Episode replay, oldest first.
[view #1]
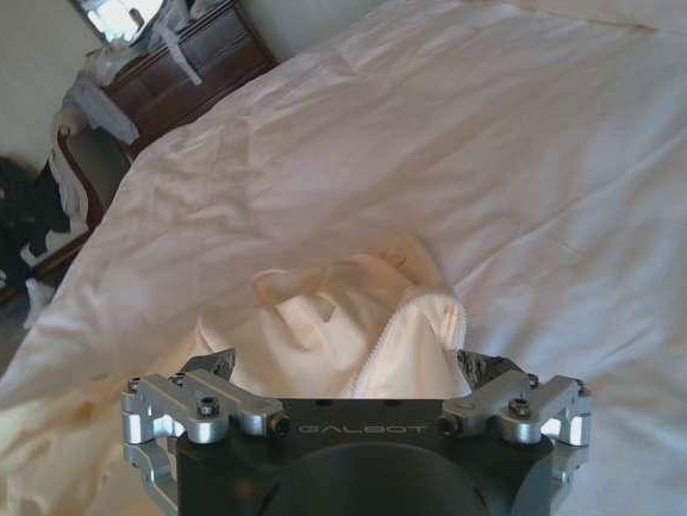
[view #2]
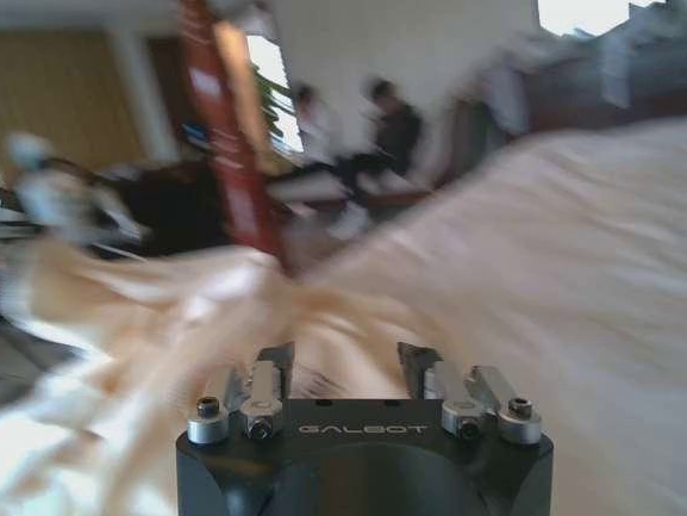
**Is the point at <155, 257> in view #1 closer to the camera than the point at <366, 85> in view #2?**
yes

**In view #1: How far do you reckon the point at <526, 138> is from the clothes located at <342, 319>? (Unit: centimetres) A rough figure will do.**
about 27 cm

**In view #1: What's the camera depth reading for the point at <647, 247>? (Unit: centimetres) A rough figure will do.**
about 31 cm

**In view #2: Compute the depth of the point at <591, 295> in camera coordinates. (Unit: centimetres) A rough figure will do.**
about 51 cm

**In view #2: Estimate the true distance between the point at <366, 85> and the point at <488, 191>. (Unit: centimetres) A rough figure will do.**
about 329 cm

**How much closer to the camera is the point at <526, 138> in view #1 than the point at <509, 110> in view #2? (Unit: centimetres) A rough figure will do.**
248 cm

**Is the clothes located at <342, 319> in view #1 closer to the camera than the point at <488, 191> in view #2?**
yes

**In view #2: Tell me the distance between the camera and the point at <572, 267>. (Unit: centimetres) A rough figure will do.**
about 57 cm

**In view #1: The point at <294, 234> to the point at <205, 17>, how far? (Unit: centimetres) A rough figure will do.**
about 267 cm

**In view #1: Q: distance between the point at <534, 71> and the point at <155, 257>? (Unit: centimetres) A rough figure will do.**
about 61 cm

